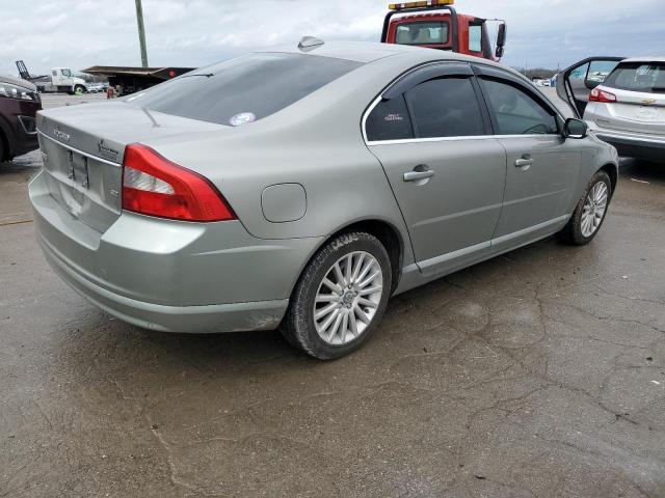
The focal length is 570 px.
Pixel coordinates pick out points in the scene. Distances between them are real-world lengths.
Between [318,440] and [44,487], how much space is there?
1035 millimetres

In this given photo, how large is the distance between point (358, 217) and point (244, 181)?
0.64 m

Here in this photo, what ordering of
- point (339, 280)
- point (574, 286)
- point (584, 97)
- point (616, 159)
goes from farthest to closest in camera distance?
point (584, 97) > point (616, 159) > point (574, 286) > point (339, 280)

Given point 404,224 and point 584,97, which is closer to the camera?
point 404,224

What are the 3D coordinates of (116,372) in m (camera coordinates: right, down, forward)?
(-1.06, 0.61, 2.81)

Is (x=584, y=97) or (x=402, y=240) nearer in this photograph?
(x=402, y=240)

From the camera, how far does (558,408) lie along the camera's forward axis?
263 cm

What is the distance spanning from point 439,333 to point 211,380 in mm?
1337

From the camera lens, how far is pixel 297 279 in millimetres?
2631

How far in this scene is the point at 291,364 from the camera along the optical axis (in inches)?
116

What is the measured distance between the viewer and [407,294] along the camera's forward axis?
3.89 metres

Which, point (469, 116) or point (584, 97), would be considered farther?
point (584, 97)

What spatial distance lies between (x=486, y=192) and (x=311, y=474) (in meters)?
2.07

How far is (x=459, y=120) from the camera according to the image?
3402mm

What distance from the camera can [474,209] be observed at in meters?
3.46

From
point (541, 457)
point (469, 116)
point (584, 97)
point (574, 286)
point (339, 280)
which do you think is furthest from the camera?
point (584, 97)

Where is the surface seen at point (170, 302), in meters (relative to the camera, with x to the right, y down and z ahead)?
(-0.66, 0.22, 2.35)

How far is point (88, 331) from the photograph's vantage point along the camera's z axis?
3207mm

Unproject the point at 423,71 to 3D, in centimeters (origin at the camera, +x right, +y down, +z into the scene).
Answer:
(51, -100, 321)

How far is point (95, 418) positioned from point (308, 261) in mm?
1143

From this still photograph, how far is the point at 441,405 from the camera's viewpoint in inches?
104

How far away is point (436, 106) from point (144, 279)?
75.1 inches

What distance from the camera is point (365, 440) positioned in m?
2.38
